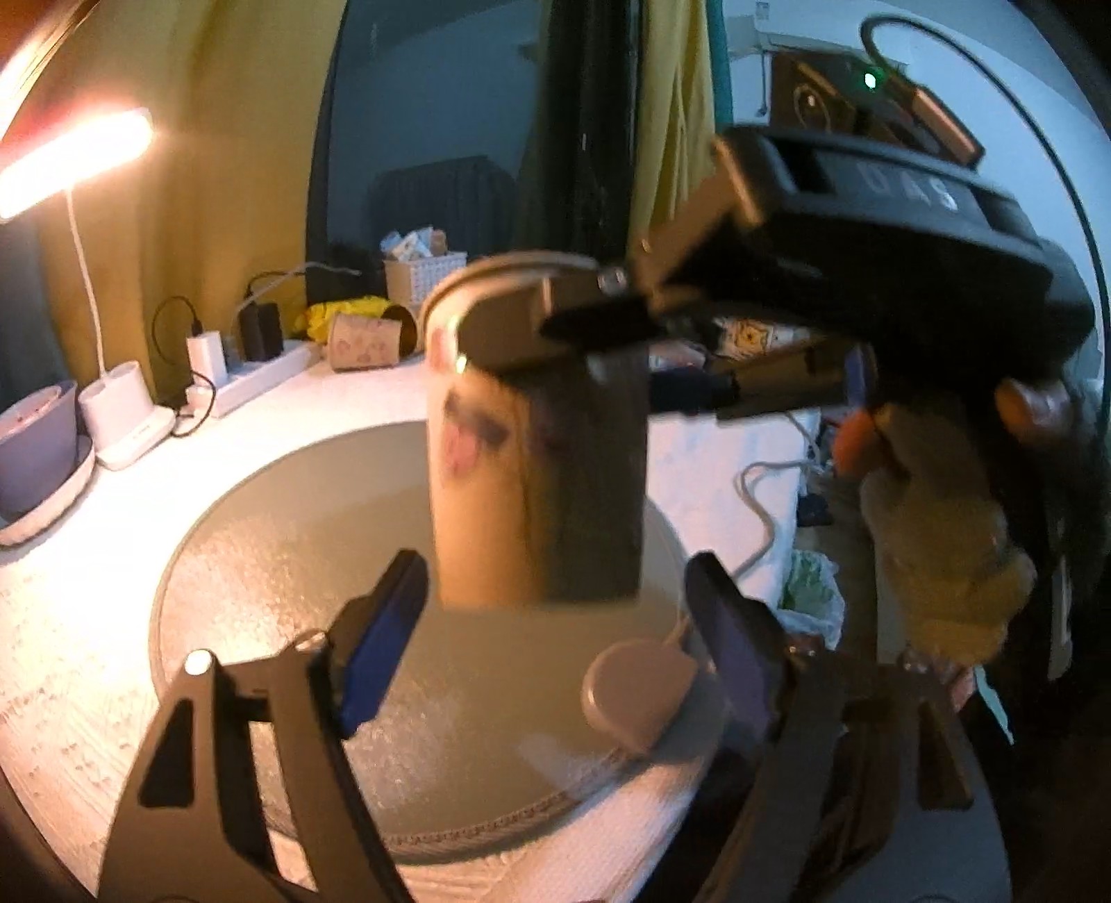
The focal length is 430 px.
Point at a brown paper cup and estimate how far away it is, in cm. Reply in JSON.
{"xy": [538, 462], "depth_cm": 9.2}
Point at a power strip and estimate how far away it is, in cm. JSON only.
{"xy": [256, 377], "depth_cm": 39.7}
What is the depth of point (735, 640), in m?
0.078
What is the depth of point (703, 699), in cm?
15.0
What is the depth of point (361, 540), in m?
0.224
